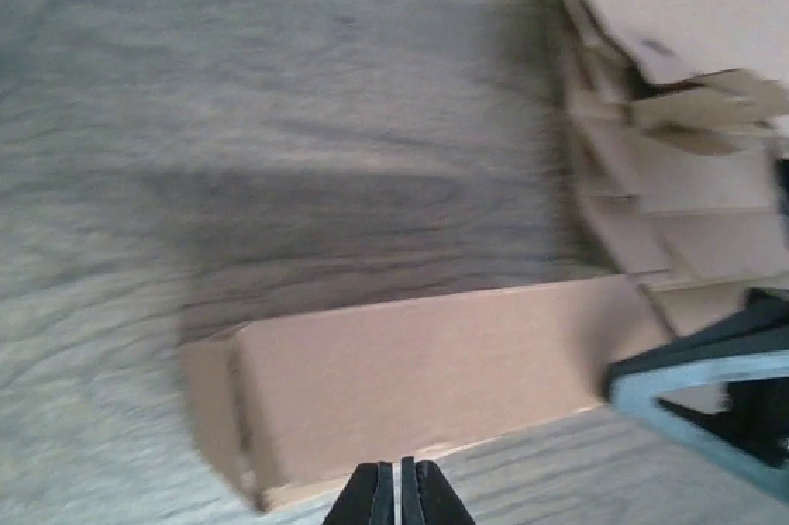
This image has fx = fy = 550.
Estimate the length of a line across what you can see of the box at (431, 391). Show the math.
Real size ≈ 5.0 cm
Endpoints: (403, 301), (451, 451)
Apparent size = √((451 − 403)² + (451 − 301)²) = 157 px
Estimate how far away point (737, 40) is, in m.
0.422
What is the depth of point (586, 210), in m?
0.348
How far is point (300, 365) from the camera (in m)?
0.157
